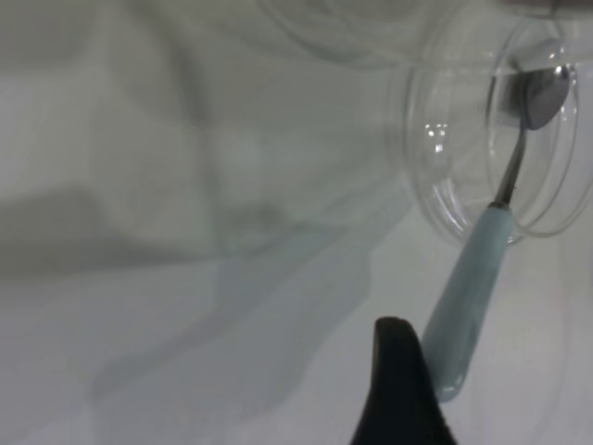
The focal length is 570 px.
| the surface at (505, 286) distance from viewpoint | 235 mm |
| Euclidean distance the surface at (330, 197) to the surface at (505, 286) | 107 mm |
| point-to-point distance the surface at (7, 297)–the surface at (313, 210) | 81 mm |
